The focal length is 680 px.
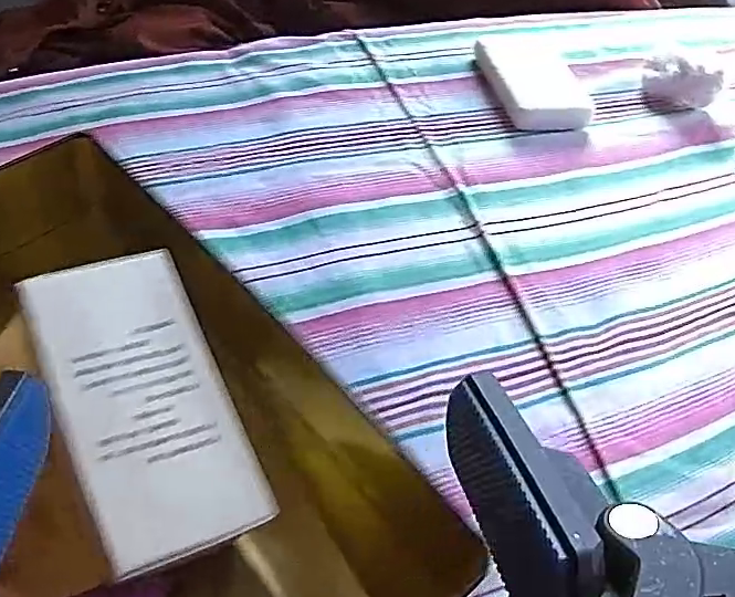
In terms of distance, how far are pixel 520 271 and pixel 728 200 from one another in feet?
0.578

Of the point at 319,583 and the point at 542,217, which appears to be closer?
the point at 319,583

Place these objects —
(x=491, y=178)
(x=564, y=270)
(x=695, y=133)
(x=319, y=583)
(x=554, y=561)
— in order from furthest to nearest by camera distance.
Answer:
(x=695, y=133) > (x=491, y=178) > (x=564, y=270) > (x=319, y=583) > (x=554, y=561)

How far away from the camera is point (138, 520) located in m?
0.177

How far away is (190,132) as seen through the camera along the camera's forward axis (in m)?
0.403

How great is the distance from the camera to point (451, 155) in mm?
401

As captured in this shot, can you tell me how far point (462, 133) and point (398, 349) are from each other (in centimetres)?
17.5

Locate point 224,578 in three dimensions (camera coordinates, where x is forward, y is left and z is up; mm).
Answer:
(233, 48, -105)

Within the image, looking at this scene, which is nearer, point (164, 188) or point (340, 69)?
point (164, 188)

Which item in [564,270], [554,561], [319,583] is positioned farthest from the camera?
[564,270]

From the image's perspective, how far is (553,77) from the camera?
1.439ft

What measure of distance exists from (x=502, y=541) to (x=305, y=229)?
0.884ft

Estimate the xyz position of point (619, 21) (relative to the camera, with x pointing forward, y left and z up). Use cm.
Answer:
(55.2, -23.9, 23.9)

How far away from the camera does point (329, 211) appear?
0.360 meters

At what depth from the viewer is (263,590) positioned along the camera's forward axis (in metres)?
0.232

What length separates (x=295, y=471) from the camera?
0.867ft

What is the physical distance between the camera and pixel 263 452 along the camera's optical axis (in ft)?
0.877

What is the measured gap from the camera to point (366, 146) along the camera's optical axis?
401 millimetres

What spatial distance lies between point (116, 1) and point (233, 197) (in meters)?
0.400

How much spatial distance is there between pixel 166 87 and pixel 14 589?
341 mm

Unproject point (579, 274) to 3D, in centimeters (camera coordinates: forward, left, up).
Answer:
(34.5, -11.2, 1.0)

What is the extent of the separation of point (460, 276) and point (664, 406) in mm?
120

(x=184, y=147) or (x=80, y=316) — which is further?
(x=184, y=147)
